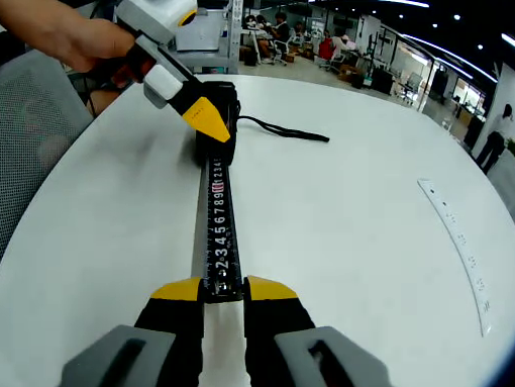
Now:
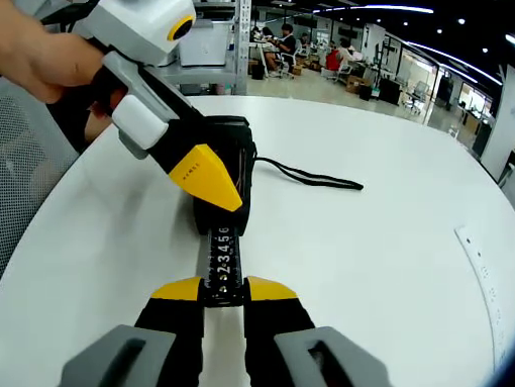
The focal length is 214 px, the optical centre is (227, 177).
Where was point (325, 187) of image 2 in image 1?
[299, 139]
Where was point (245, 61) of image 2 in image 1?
[237, 46]
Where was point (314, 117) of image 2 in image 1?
[295, 93]
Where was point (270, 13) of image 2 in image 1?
[264, 1]
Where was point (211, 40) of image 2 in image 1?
[206, 27]
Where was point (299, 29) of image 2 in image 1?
[293, 18]
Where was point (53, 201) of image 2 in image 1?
[73, 153]
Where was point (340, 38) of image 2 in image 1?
[335, 28]
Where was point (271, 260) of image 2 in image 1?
[251, 181]
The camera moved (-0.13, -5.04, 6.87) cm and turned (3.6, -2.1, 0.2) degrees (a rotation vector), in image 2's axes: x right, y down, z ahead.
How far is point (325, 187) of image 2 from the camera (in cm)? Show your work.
Match in image 1: (299, 139)
Lens distortion: too large to triangulate
Depth by eye ≈ 24.2 cm
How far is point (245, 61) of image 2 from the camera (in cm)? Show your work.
Match in image 1: (237, 46)
Lens distortion: too large to triangulate
Depth by eye ≈ 85.4 cm
